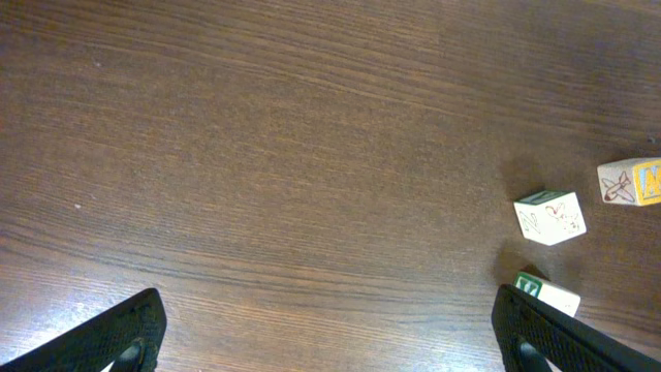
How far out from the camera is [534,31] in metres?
0.263

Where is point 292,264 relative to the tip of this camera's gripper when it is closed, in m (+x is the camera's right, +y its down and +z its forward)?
(-0.029, 0.027, 0.168)

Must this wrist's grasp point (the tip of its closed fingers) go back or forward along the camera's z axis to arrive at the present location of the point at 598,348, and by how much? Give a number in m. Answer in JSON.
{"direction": "back", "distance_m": 0.031}

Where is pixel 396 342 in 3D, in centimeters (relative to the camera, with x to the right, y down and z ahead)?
(5.2, 12.4, 26.8)

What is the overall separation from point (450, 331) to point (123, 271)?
26.3 centimetres

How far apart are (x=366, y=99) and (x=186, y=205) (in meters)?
0.162

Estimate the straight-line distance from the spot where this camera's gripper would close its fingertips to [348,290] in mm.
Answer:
177

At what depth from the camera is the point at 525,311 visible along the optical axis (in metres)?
0.081

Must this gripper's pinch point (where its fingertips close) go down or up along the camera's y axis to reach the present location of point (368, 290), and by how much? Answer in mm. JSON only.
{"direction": "down", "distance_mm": 48}

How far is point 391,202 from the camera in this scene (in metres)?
0.264

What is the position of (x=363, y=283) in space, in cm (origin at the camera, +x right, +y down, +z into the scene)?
(2.5, 7.6, 26.5)

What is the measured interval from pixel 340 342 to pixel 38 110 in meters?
0.295

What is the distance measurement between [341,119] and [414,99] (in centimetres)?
6.0

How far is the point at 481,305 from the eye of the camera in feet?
0.882

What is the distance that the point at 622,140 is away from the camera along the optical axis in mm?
268

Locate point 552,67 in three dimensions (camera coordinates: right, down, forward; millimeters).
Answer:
(176, -95, 265)

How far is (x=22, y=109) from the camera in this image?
0.253 metres

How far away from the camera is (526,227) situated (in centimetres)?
25.9

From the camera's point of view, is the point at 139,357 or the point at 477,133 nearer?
the point at 139,357

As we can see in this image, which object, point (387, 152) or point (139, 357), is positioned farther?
point (387, 152)

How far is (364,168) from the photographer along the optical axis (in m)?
0.263

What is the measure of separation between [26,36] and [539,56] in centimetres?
39.7

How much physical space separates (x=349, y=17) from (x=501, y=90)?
133 mm

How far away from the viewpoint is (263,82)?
10.16 inches
